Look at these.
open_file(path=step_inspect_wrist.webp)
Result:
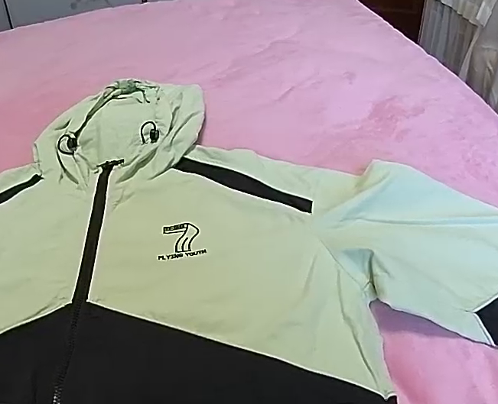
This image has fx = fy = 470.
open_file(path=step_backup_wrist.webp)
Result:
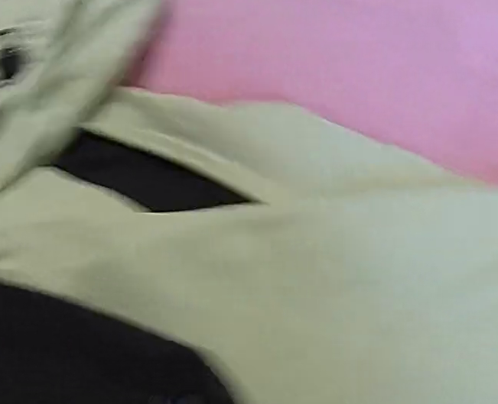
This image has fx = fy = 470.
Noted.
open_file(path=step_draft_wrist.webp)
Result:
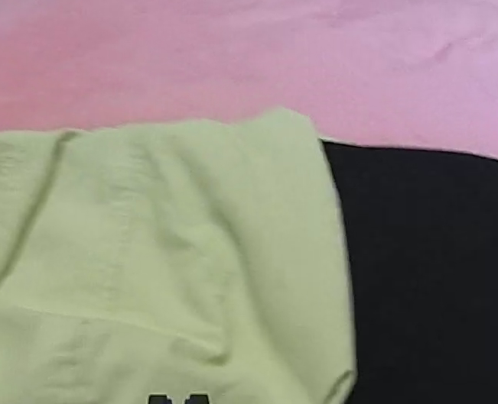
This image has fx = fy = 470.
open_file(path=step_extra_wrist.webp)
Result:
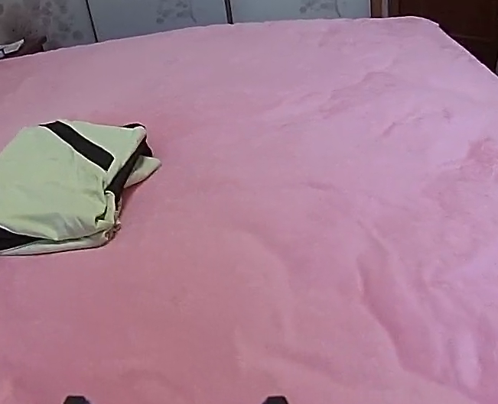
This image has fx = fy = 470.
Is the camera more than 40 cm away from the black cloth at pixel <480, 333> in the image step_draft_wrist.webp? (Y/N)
N
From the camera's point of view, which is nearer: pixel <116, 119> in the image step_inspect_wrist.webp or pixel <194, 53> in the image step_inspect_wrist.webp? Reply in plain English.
Pixel <116, 119> in the image step_inspect_wrist.webp, it seems.
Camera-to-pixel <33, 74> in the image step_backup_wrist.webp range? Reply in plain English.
Roughly 20.1 cm from the viewpoint.
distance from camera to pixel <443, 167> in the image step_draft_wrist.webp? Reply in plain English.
24.1 cm or so.
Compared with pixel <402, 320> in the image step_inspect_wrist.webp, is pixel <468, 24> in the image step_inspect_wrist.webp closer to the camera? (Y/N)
N
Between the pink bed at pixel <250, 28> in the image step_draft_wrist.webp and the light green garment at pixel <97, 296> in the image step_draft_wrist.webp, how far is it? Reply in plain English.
Approximately 36.7 cm.
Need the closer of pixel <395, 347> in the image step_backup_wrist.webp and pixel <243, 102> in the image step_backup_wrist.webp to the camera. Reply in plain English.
Pixel <395, 347> in the image step_backup_wrist.webp is closer.
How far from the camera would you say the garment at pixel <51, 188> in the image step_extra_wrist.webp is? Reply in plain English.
Close to 63.4 cm.
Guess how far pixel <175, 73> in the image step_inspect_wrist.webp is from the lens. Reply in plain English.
Around 89.4 cm.
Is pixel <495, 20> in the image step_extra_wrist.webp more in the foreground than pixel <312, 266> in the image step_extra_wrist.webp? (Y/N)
N
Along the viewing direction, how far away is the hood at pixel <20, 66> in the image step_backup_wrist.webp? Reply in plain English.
Roughly 20.6 cm from the viewpoint.
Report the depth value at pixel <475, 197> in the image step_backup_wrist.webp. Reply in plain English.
15.5 cm, roughly.
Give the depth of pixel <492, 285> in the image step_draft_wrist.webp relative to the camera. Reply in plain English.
18.6 cm or so.
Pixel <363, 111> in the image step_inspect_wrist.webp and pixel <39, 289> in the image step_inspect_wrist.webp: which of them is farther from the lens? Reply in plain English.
Farther: pixel <363, 111> in the image step_inspect_wrist.webp
